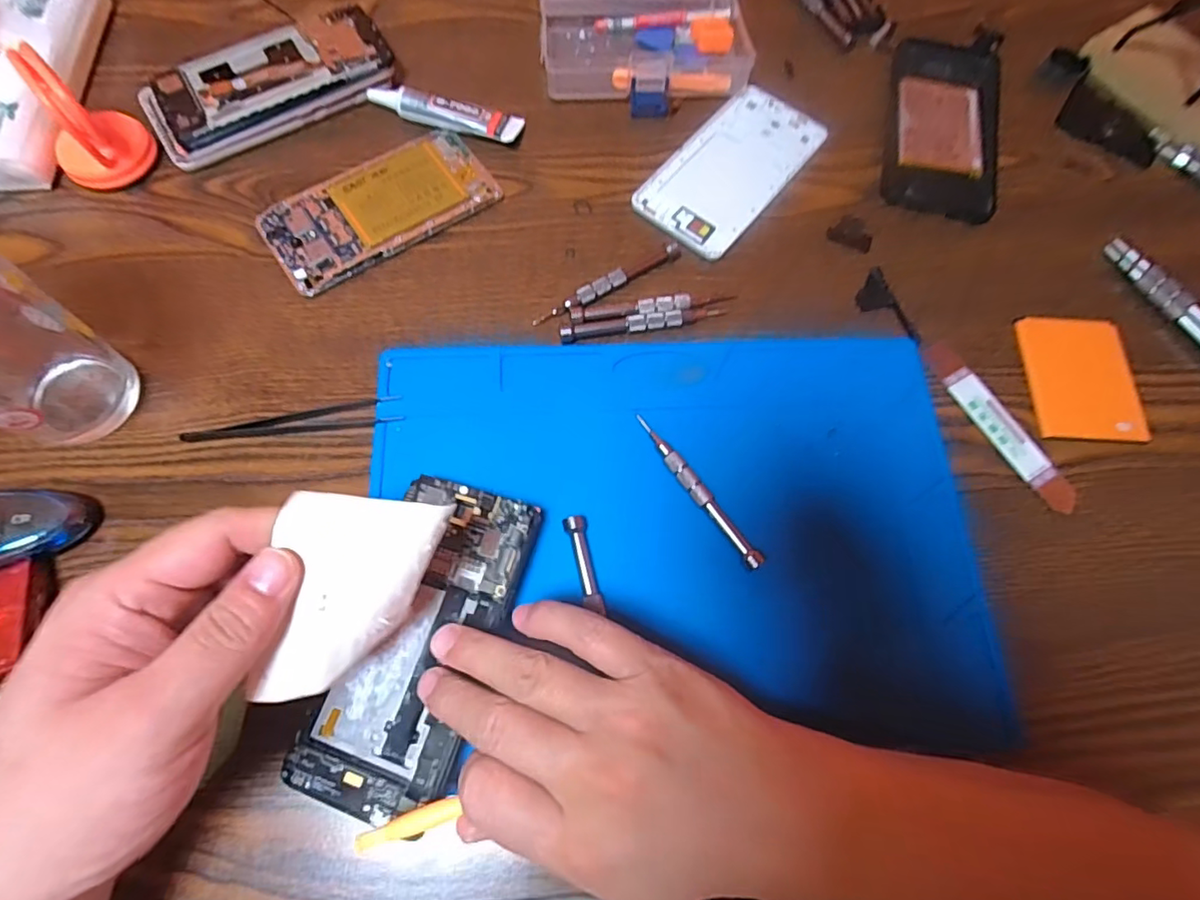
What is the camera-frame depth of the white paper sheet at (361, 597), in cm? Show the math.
Edges: (321, 491), (287, 702)
Actual size parallel to the image plane ≈ 8.1 cm
Size in pixels = sqrt((321 - 287)^2 + (702 - 491)^2) = 214 px
Focal length ≈ 560 px
Distance from the camera = focal length * actual size / size in pixels = 560 * 8.1 / 214 = 21.2 cm
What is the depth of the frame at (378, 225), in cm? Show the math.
Edges: (276, 259), (476, 158)
Actual size parallel to the image plane ≈ 14.4 cm
Size in pixels = sqrt((476 - 276)^2 + (259 - 158)^2) = 224 px
Distance from the camera = focal length * actual size / size in pixels = 560 * 14.4 / 224 = 36.0 cm
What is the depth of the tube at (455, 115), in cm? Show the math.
Edges: (366, 93), (522, 132)
Actual size parallel to the image plane ≈ 11.0 cm
Size in pixels = sqrt((522 - 366)^2 + (132 - 93)^2) = 161 px
Distance from the camera = focal length * actual size / size in pixels = 560 * 11.0 / 161 = 38.3 cm
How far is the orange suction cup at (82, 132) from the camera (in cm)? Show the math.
Edges: (4, 54), (157, 160)
Actual size parallel to the image plane ≈ 11.2 cm
Size in pixels = sqrt((157 - 4)^2 + (160 - 54)^2) = 186 px
Distance from the camera = focal length * actual size / size in pixels = 560 * 11.2 / 186 = 33.7 cm
